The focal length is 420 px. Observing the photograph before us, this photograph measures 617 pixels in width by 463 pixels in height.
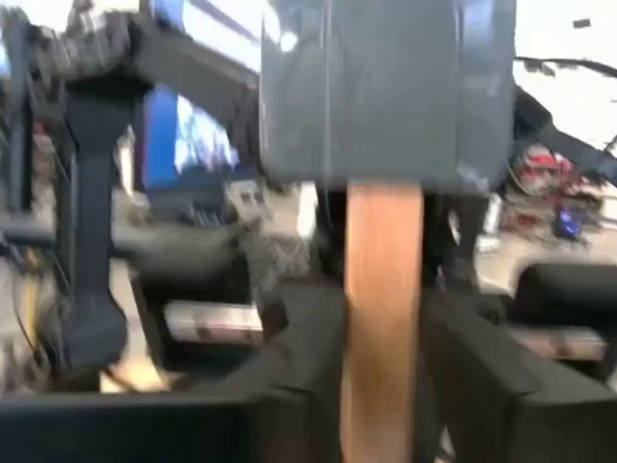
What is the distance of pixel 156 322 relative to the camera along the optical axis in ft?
0.566

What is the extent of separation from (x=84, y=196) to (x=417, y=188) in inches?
15.65

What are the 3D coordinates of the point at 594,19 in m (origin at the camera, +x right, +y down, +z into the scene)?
(2.413, -1.790, 3.285)

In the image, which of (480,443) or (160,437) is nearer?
(160,437)

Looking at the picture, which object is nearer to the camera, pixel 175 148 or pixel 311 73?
pixel 311 73

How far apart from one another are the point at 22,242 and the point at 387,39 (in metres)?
0.986

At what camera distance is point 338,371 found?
8.2cm

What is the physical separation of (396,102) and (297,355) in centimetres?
5.5

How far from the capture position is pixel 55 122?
0.383m

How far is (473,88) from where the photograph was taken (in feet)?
0.279

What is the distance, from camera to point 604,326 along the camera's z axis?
0.488 ft

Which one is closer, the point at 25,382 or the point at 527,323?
the point at 527,323

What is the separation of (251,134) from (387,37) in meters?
0.193

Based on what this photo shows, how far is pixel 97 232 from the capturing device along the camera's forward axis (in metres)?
0.428

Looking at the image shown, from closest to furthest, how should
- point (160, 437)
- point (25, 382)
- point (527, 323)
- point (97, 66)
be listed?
point (160, 437) < point (527, 323) < point (97, 66) < point (25, 382)

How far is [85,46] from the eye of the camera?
355 mm

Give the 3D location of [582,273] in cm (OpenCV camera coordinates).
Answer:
(10.4, 1.6, 14.7)

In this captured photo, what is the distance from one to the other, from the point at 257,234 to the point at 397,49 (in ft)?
3.463

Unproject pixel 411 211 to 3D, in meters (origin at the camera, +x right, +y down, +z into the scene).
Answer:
(0.024, -0.005, 0.094)

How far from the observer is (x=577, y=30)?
11.011 ft

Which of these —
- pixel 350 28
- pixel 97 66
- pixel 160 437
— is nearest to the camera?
pixel 160 437

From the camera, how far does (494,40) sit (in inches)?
3.29
